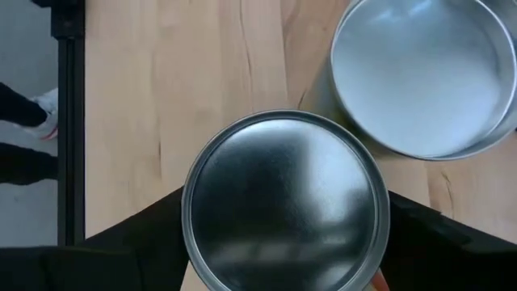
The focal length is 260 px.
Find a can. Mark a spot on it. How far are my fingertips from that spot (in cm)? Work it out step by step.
Where the fingertips would meet: at (281, 191), depth ~ 10.9 cm
Can: at (283, 200), depth ~ 8.1 cm
Ahead = object depth - fingertip depth = 8.1 - 10.9 = -2.8 cm
Right of the fingertips ~ -0.2 cm
Down from the fingertips ~ -0.2 cm
Total distance = sqrt(ahead**2 + right**2 + down**2) = sqrt((-2.8)**2 + (-0.2)**2 + (-0.2)**2) = 2.8 cm
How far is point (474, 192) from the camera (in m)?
0.174
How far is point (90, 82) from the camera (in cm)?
19.0
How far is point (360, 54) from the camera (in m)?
0.088
